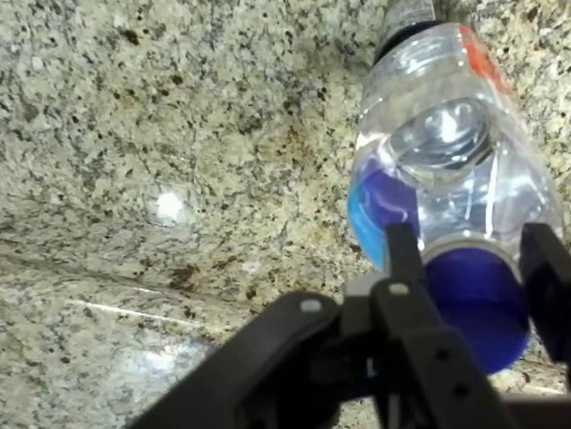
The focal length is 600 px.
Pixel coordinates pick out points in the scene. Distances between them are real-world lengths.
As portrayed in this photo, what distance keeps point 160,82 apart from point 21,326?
0.196 m

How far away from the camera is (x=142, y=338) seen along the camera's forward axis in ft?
1.420

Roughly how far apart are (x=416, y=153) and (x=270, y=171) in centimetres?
29.6

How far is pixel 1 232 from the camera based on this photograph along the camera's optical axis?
1.605ft

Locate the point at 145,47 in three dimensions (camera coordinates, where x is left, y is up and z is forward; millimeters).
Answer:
(99, 119, 446)

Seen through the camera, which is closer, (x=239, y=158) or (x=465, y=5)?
(x=465, y=5)

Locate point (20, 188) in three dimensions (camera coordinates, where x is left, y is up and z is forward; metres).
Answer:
(0.215, 0.022, 0.528)

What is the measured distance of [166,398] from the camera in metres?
0.097

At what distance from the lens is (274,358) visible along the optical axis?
10.5cm

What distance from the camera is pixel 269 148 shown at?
0.472 meters

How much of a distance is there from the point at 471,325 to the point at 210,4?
13.33 inches

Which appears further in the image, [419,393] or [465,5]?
[465,5]

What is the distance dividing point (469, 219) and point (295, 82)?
28.7 cm

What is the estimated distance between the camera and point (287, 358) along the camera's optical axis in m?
0.105

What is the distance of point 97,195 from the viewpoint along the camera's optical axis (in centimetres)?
52.0

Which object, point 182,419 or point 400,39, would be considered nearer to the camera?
point 182,419

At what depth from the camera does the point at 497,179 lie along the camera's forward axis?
17.8 centimetres

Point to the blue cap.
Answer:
(479, 313)
